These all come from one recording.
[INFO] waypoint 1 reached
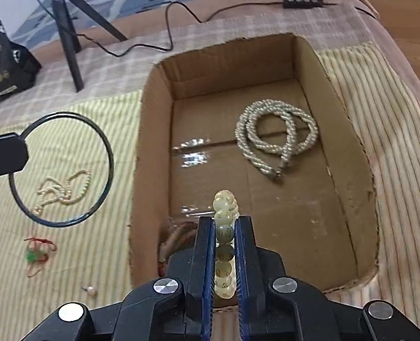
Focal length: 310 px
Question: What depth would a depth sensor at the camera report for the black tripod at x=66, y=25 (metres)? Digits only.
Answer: 0.413

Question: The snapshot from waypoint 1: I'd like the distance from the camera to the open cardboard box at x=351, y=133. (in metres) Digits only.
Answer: 0.220

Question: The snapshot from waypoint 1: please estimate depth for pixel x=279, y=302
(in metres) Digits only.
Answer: 0.076

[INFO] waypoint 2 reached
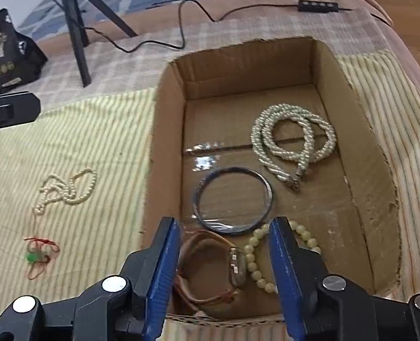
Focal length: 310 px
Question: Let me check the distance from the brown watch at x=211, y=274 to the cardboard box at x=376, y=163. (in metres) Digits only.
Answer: 0.155

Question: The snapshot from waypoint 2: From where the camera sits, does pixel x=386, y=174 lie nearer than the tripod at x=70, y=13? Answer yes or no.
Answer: yes

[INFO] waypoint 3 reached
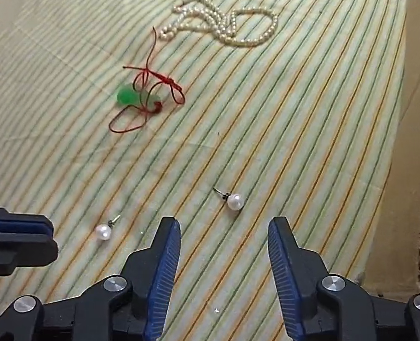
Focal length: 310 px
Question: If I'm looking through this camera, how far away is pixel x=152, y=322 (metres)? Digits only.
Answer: 0.076

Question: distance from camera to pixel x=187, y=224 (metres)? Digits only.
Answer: 0.157

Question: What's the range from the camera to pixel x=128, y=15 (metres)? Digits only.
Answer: 0.221

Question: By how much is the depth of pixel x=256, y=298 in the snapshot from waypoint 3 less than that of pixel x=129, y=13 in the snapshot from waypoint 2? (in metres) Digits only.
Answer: 0.414

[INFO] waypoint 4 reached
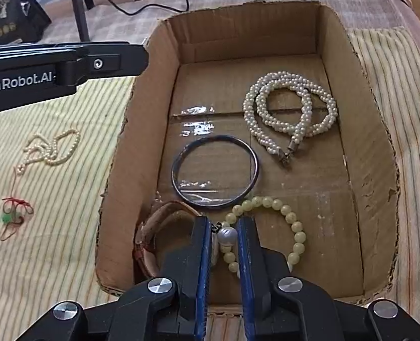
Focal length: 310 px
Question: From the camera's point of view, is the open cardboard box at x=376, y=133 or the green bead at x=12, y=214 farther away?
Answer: green bead

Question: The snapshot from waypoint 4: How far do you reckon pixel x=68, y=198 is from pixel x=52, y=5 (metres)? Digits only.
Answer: 0.527

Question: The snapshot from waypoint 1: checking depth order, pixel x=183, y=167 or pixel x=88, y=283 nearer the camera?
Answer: pixel x=88, y=283

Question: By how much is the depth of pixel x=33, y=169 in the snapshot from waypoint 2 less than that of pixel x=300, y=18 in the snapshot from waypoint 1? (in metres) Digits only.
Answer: 0.068

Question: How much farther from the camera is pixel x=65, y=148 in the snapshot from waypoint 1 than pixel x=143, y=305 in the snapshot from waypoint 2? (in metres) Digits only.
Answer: 0.306

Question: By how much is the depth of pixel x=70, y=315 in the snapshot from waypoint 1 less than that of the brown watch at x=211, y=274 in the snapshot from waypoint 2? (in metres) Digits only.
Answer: 0.172

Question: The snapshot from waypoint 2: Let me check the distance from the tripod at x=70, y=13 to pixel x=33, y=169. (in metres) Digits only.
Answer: 0.238

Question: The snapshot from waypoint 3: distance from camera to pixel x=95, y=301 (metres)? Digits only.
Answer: 0.073

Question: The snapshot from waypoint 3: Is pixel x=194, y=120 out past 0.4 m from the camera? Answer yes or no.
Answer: no

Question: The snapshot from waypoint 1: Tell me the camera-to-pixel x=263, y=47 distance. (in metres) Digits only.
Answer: 0.316

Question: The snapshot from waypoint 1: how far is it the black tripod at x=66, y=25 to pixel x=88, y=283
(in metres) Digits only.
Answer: 0.382

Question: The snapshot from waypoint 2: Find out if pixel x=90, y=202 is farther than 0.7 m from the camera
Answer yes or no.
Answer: no

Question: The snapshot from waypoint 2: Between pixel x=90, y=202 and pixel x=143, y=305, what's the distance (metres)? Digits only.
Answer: 0.259

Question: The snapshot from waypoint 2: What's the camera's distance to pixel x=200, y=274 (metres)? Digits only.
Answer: 0.241

